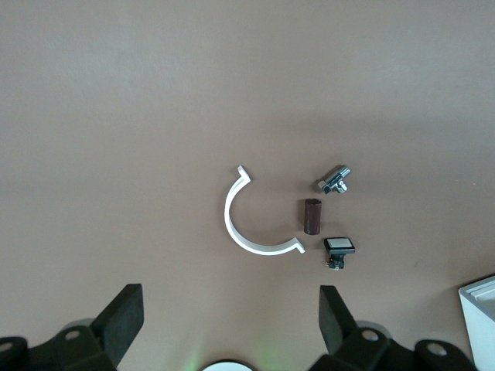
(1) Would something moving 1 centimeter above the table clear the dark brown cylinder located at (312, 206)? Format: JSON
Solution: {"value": false}
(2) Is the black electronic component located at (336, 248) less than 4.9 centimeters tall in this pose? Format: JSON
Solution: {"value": true}
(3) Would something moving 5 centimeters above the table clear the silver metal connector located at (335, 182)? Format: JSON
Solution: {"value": true}
